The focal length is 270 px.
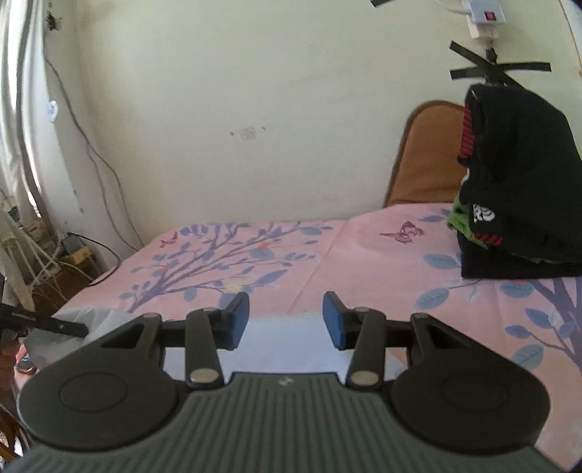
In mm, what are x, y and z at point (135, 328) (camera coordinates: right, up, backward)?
(-50, -29, -77)

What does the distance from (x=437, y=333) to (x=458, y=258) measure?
0.839ft

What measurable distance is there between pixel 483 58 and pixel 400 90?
0.17 metres

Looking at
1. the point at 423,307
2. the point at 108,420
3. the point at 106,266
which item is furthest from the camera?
the point at 106,266

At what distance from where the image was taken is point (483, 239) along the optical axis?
21.6 cm

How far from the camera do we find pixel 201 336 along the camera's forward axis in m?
0.08

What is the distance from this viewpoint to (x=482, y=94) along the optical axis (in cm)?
21.0

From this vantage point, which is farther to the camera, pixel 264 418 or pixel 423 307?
pixel 423 307

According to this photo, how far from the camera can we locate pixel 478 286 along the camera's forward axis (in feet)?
0.76

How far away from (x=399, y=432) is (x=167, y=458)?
0.138 feet

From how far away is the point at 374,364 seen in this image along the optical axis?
0.06 m

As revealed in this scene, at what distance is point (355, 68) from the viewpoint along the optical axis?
0.41 meters

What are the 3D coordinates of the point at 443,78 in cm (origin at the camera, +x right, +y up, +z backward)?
(26.5, 27.3, -34.1)

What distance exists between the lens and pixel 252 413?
46mm

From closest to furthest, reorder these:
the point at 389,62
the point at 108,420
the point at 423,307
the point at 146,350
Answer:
the point at 108,420 < the point at 146,350 < the point at 423,307 < the point at 389,62

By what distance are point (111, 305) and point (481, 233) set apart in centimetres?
53.2

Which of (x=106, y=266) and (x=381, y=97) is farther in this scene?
(x=106, y=266)

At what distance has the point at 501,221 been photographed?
0.672ft

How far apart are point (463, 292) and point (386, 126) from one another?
1.112 feet

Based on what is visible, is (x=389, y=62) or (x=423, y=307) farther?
(x=389, y=62)

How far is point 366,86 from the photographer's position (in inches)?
16.66

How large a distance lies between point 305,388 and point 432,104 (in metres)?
0.48

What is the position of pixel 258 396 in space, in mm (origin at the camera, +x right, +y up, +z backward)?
(-6, -33, -51)
